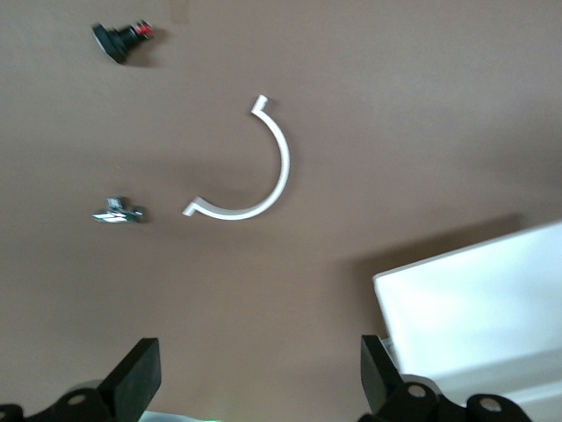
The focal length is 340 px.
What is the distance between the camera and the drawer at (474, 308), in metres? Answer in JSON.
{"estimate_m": 0.441}

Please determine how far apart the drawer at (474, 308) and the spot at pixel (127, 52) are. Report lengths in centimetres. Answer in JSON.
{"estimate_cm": 55.2}

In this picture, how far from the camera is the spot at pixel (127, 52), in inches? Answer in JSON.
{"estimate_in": 16.7}

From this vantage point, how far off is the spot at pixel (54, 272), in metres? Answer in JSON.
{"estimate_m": 0.527}

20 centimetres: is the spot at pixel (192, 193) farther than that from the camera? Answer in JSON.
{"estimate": true}

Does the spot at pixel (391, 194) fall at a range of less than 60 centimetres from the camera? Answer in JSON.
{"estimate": true}

